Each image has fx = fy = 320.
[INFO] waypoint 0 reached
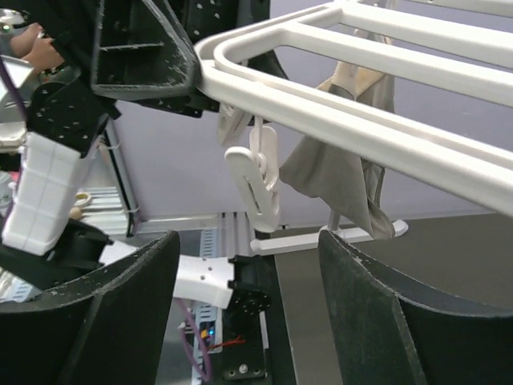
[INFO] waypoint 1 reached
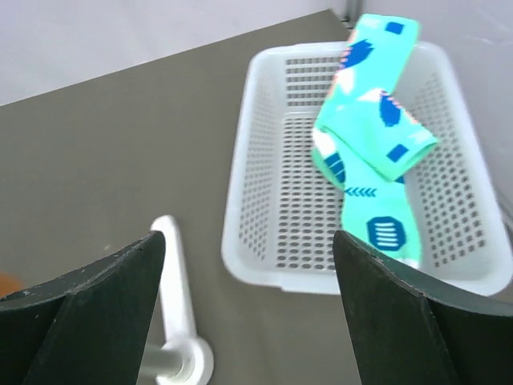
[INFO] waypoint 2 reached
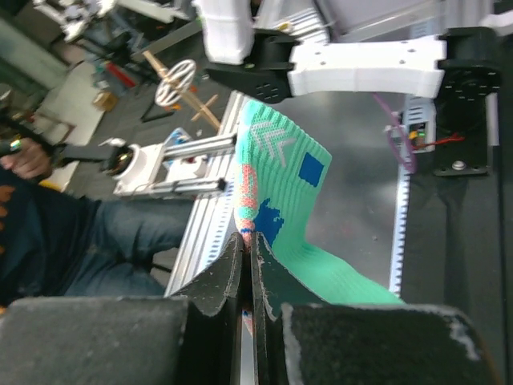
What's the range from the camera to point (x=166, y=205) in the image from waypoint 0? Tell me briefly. It's about 31.0 inches away.
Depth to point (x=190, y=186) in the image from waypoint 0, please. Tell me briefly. 30.0 inches from the camera.
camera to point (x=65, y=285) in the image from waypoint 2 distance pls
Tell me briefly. I'd estimate 34.2 inches.
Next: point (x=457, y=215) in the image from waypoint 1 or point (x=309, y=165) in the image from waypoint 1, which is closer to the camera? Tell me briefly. Point (x=457, y=215) in the image from waypoint 1 is in front.
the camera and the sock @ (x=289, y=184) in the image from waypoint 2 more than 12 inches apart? No.
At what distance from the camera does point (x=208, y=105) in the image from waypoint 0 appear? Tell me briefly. Around 9.4 inches.
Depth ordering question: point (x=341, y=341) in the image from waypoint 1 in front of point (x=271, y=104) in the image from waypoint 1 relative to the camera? Yes.
